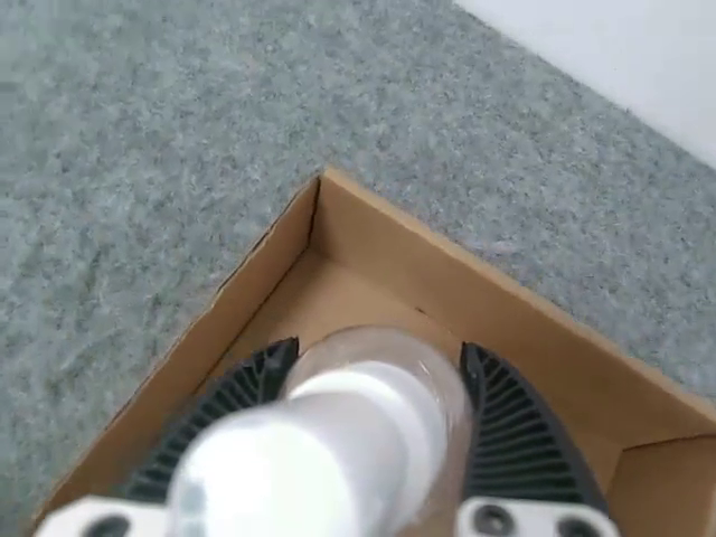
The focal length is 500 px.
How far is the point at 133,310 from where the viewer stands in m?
0.232

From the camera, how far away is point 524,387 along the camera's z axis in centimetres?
11.0

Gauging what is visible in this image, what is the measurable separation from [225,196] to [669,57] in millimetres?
300

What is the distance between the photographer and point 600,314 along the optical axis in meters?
0.283

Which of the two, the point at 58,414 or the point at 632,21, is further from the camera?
the point at 632,21

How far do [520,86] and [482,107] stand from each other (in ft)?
0.123

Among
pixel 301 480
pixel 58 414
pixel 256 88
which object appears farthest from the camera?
pixel 256 88

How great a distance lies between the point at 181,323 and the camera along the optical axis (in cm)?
23.3

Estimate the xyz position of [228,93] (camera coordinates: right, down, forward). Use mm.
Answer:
(-79, -100, 286)

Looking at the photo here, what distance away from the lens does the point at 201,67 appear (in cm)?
28.9

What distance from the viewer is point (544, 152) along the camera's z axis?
0.324 meters

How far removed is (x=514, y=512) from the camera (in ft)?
0.251

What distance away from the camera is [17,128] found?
0.255m

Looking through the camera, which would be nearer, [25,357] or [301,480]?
[301,480]

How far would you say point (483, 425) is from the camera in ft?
0.332

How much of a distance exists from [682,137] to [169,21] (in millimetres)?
353

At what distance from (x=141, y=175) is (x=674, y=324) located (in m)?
0.304

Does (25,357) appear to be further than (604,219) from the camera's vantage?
No

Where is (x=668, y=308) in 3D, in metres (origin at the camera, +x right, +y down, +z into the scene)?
(0.175, 0.022, 0.296)

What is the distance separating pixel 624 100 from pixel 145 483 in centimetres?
39.3

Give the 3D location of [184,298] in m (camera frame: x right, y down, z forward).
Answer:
(-0.086, 0.013, 0.238)

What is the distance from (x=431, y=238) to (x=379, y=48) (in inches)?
7.22

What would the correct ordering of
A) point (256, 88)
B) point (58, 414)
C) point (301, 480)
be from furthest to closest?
point (256, 88) > point (58, 414) > point (301, 480)
